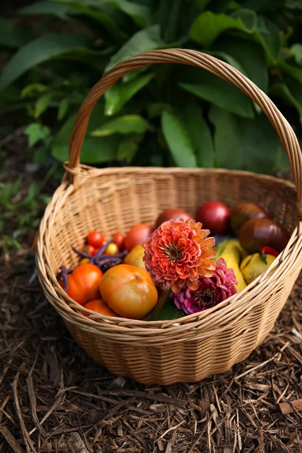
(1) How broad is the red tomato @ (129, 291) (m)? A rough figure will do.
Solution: 0.08 meters
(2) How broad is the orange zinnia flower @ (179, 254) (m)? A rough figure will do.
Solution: 0.09 meters
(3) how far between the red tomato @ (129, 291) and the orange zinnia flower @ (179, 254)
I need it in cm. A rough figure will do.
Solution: 10 centimeters
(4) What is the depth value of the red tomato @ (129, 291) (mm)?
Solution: 798 millimeters
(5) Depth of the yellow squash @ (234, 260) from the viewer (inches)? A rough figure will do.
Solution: 36 inches
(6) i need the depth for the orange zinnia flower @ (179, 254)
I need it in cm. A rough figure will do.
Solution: 75 centimeters
